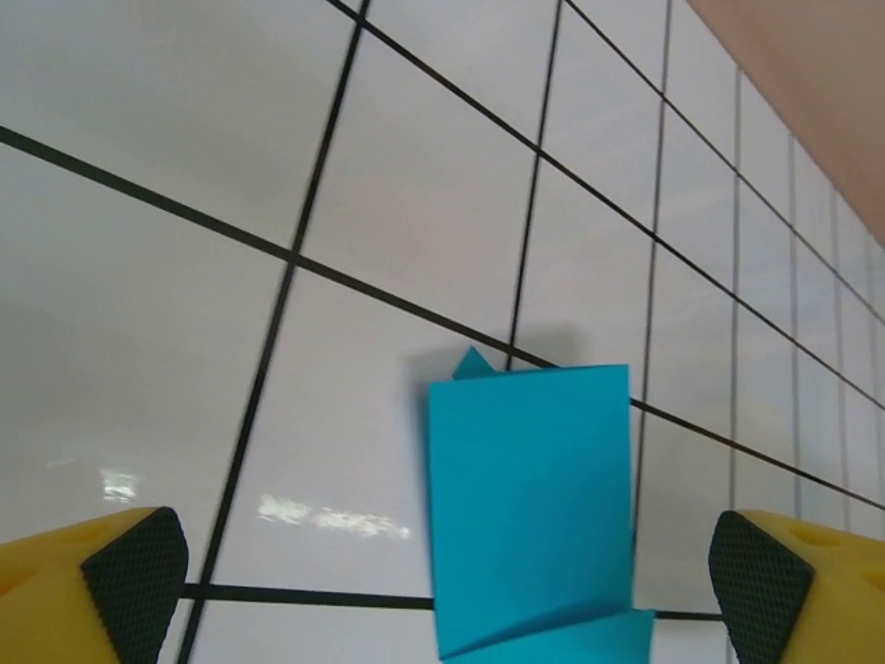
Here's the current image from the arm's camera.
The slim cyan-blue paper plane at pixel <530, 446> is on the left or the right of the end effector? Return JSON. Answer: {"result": "right"}
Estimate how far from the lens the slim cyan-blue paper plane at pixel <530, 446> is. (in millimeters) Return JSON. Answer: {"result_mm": 214}
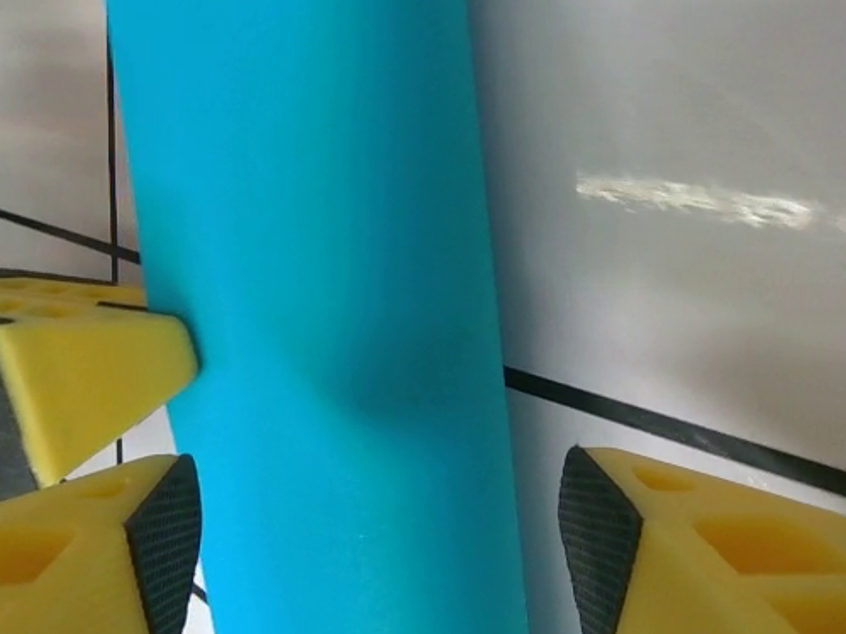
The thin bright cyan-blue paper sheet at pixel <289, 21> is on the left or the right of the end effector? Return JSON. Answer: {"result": "left"}
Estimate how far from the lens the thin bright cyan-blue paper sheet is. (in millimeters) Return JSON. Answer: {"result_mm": 109}
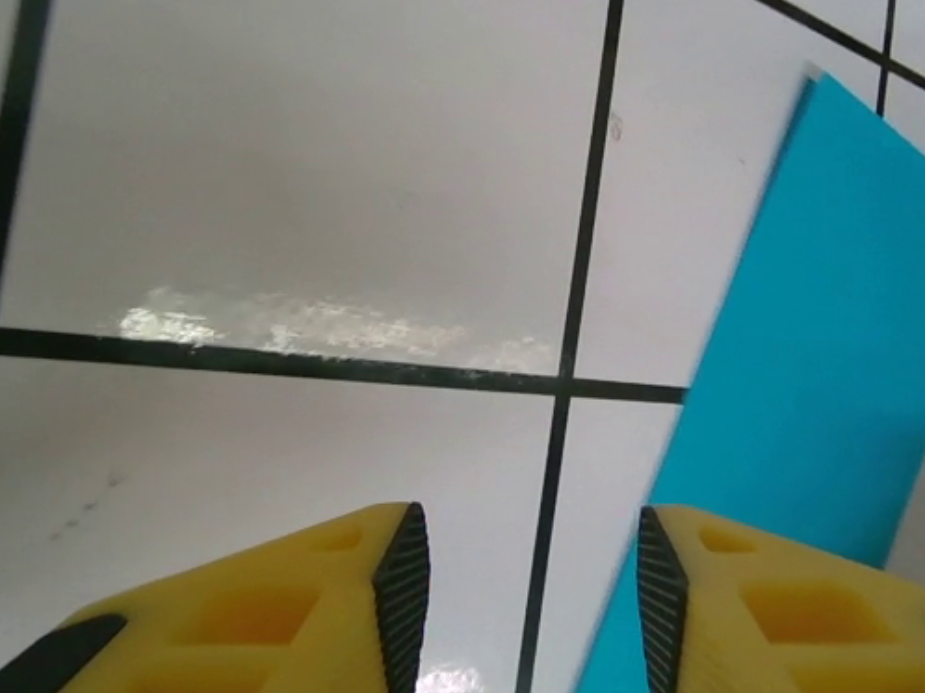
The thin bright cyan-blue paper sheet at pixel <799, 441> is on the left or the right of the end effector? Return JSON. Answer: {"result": "right"}
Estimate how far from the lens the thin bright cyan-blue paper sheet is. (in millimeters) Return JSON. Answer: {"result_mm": 194}
